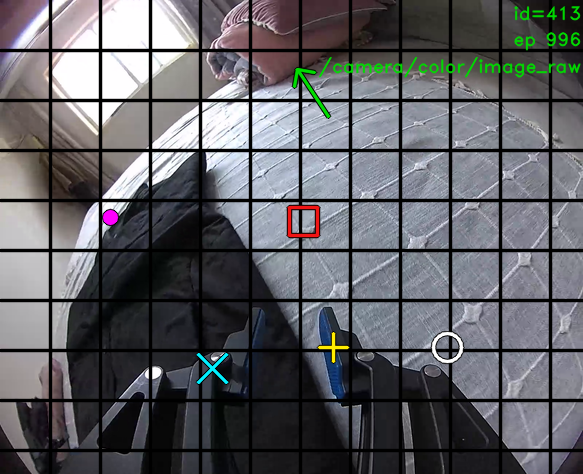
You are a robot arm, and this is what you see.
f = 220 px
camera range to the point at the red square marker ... 25.8 centimeters
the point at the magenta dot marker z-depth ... 67.4 centimeters
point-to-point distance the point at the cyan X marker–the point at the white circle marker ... 15.8 centimeters
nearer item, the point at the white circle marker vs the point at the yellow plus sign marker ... The point at the yellow plus sign marker
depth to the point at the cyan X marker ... 6.8 centimeters
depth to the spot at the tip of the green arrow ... 52.6 centimeters
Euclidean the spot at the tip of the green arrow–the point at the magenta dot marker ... 88.2 centimeters
